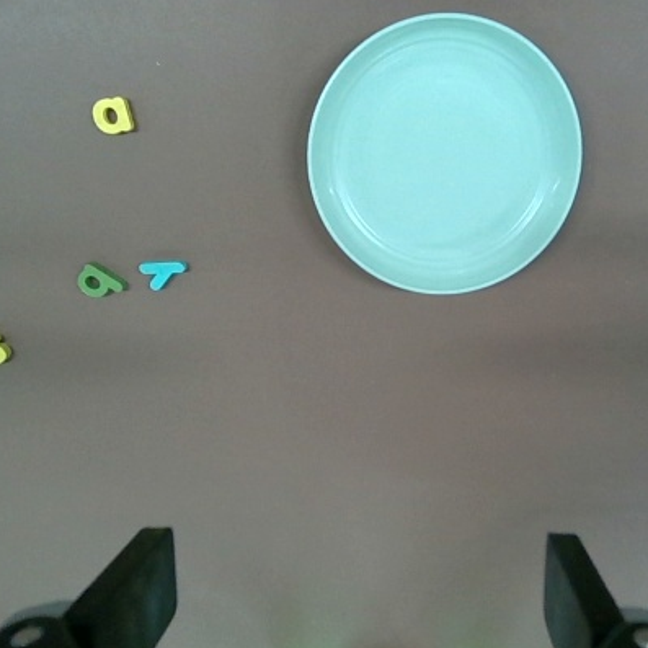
**Question:** How far left or right should I steer the arm to line up with the blue plate at [444, 133], in meters?
**Answer:** 0.042 to the right

**Question:** Tell me the along-axis distance from the gripper's tips to the blue plate at [444, 133]. (Unit: meters) Leave out the unit.
**Answer:** 0.326

**Question:** In the end effector frame, what up/down move lines me up with the blue plate at [444, 133], in meters?
**Answer:** 0.159 up

